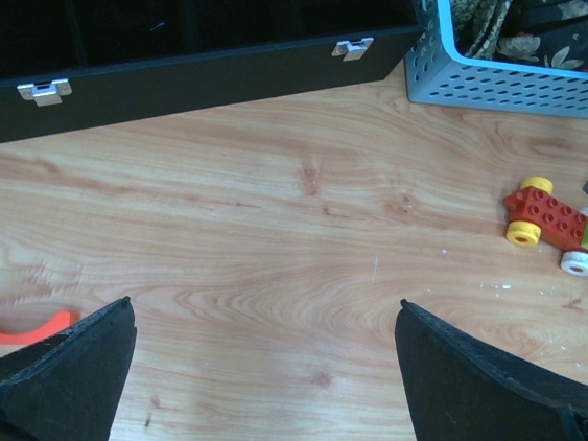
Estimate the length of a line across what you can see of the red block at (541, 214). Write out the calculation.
Physical span ≈ 7.4 cm
Opposite edges: (510, 196), (581, 237)
Apparent span = √((581 − 510)² + (237 − 196)²) = 82 px
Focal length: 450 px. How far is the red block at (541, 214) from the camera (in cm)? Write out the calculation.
Depth = focal length × physical span ÷ apparent span = 450 × 7.4 ÷ 82 = 40.6 cm
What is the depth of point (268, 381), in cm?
35.8
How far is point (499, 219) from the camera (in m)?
0.428
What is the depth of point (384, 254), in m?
0.397
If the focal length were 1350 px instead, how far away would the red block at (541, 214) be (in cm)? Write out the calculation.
Depth = focal length × physical span ÷ apparent span = 1350 × 7.4 ÷ 82 = 121.8 cm
